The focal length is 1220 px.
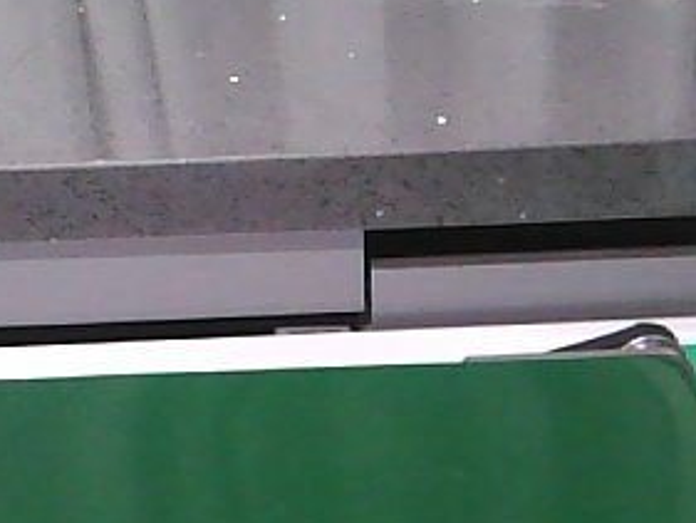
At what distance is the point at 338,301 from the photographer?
0.620 metres

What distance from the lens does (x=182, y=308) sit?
621 millimetres

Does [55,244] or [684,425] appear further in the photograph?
[55,244]

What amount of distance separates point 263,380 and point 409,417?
57mm

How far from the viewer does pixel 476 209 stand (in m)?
0.589

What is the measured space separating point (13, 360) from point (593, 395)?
0.319 m

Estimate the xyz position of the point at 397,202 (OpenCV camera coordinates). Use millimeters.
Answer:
(24, -28, 587)

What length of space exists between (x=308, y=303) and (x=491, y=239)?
9.9 centimetres

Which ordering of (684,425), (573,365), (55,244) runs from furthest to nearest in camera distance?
(55,244) > (573,365) > (684,425)

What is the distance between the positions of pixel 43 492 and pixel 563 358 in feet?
0.603

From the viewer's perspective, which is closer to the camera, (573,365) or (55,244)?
(573,365)

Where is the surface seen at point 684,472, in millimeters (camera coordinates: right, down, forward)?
(98, 62, 359)

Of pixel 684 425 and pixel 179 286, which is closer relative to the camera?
pixel 684 425

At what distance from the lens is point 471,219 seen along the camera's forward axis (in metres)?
0.590

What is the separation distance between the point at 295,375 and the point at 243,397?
2.3 centimetres

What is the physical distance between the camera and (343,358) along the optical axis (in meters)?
0.592

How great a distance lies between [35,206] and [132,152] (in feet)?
0.177

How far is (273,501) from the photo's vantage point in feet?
1.145

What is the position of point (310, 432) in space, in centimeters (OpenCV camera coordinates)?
(-1.2, 5.5, 38.6)

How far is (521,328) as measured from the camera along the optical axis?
2.021 feet

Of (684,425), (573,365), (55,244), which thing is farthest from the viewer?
(55,244)

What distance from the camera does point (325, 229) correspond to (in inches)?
23.50

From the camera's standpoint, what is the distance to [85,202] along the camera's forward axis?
1.921ft
